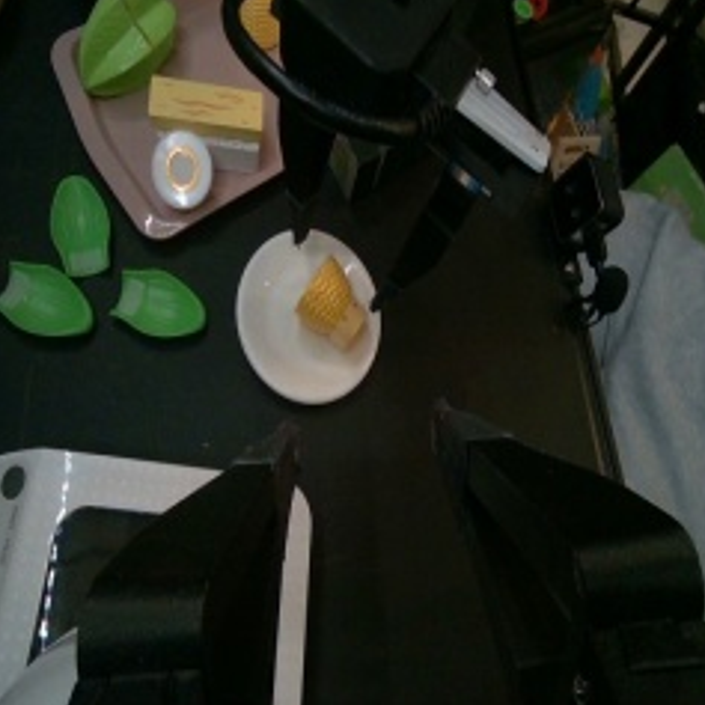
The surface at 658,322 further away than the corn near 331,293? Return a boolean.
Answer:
True
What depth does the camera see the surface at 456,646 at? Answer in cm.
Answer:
About 31.7 centimetres
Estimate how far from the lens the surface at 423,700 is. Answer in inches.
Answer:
About 11.9 inches
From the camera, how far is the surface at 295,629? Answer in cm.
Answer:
About 27.4 centimetres
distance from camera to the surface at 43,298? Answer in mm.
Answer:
About 307 millimetres
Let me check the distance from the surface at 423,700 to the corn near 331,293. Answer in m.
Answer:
About 0.214 metres
